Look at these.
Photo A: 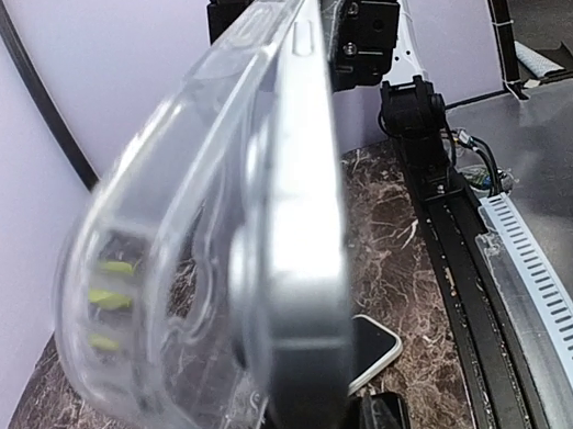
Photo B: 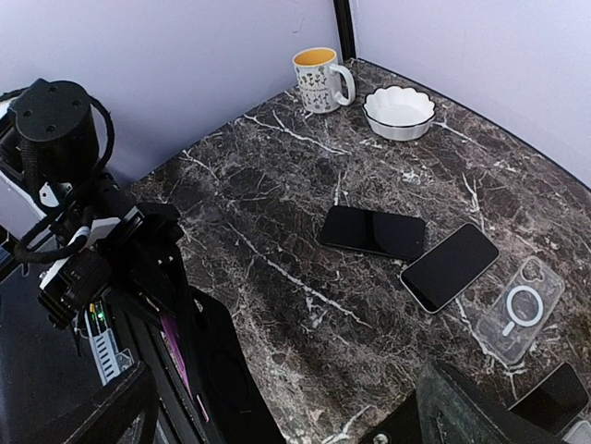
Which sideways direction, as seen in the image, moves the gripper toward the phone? Right
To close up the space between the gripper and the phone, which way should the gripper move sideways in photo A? Right
